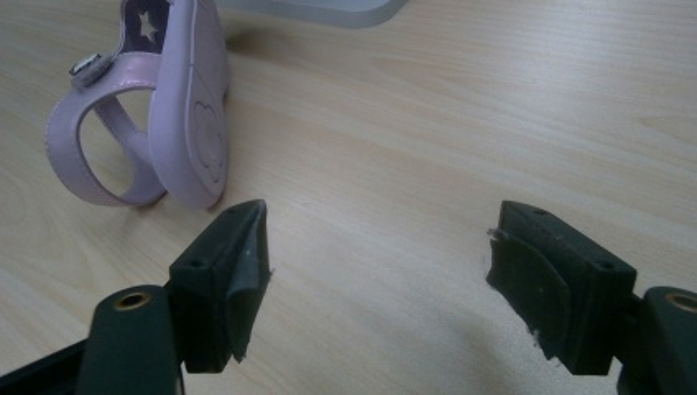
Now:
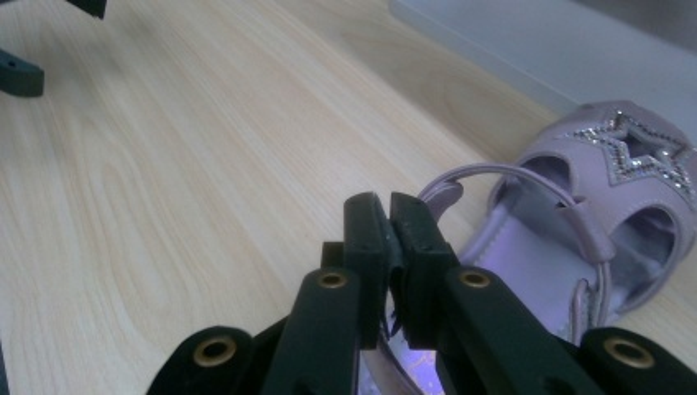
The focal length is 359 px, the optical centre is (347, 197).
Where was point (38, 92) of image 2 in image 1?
out of view
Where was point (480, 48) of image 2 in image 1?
out of view
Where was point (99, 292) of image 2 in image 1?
out of view
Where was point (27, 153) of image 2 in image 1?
out of view
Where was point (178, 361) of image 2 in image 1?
on the gripper
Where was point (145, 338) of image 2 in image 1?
out of view
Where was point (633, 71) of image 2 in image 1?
out of view
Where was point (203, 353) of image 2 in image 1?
on the gripper
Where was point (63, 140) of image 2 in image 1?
out of view
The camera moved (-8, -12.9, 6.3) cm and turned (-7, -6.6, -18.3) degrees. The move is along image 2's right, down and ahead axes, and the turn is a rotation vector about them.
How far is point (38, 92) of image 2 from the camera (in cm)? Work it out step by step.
Same point in image 1: out of view, so can't triangulate
Depth by eye ≈ 19.8 cm
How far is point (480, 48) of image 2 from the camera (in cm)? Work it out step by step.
Same point in image 1: out of view, so can't triangulate
Depth by eye ≈ 22.2 cm
